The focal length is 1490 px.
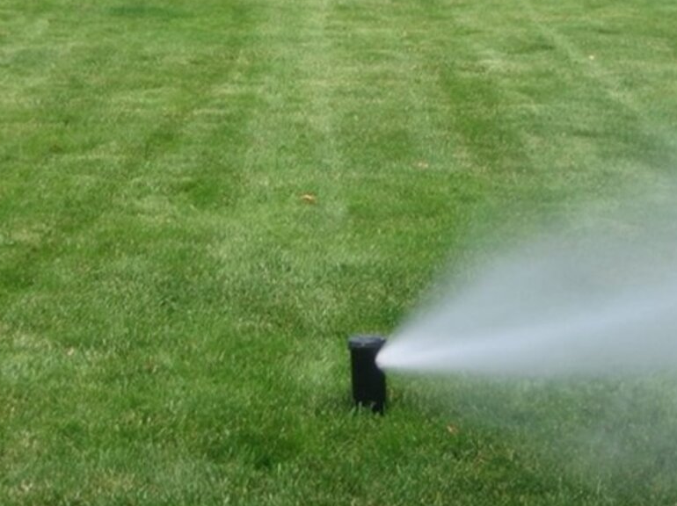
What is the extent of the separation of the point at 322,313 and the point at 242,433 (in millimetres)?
1321

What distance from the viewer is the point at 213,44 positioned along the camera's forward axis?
12.9 m

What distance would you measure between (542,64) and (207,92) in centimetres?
296

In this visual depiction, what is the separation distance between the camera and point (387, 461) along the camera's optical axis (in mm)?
4773

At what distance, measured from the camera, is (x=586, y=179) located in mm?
8521

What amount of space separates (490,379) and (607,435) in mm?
609

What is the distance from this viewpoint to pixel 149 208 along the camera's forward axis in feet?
25.6

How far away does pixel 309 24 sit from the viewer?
1403 centimetres

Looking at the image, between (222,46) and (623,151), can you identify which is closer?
(623,151)

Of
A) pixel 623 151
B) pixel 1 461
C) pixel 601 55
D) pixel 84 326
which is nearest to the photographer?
pixel 1 461

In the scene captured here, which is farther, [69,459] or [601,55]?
[601,55]

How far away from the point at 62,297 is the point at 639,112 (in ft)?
17.2

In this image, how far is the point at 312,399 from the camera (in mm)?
5281

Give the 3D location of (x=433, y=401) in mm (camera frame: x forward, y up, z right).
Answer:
(5273, -527, 337)

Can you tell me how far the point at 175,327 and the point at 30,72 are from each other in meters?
5.98

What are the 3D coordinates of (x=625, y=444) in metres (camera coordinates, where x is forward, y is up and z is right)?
(4.95, -0.64, 0.95)

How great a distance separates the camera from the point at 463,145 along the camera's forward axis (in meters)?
9.35

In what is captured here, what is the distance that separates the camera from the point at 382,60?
12.4 metres

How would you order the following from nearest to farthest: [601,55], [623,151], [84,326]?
1. [84,326]
2. [623,151]
3. [601,55]

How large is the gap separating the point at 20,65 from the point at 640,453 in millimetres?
8024

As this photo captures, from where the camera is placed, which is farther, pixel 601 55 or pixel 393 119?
pixel 601 55

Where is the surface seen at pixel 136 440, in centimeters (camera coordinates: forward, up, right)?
(491, -62, -66)

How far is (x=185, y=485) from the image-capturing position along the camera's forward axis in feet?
15.0
